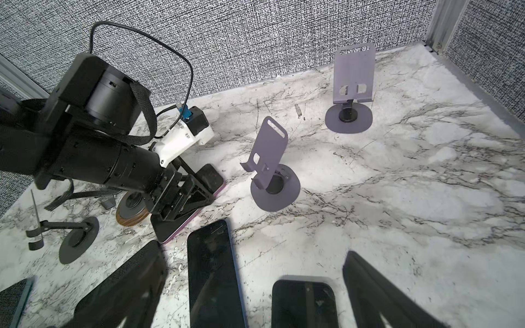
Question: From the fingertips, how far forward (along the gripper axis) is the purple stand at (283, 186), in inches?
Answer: 8.0 inches

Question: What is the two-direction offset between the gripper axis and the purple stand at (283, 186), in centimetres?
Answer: 4.5 centimetres to the right, then 9.3 centimetres down

